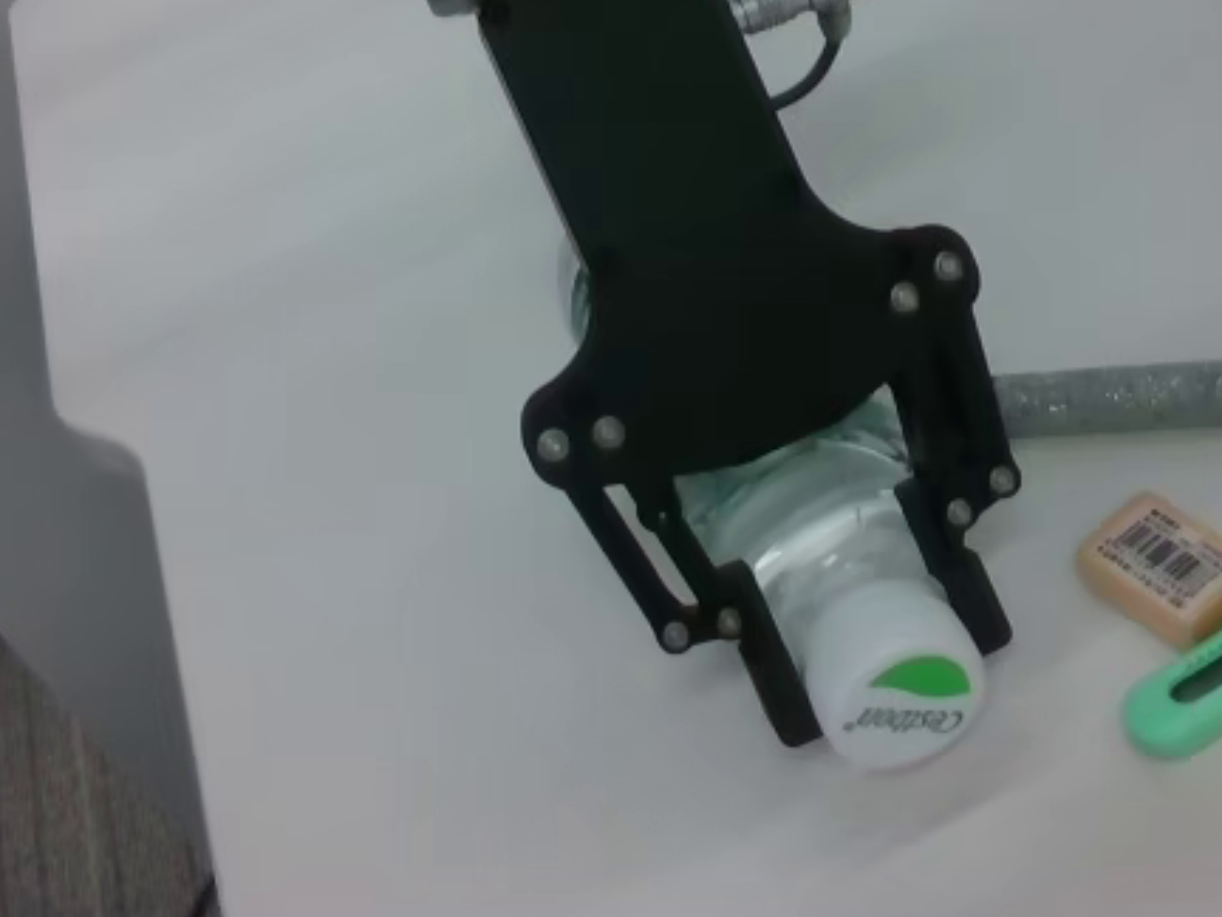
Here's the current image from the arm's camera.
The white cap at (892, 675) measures 3.1 centimetres across.
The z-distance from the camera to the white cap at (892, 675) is 30.4 centimetres.
